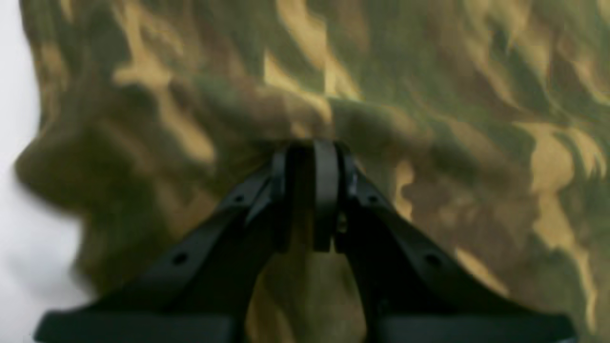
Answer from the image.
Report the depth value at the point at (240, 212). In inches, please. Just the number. 3.1
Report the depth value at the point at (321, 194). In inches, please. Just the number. 3.6
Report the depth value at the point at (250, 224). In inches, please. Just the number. 3.2
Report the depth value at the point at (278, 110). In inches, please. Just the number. 4.2
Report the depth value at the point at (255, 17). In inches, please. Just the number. 4.7
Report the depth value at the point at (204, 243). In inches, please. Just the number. 2.6
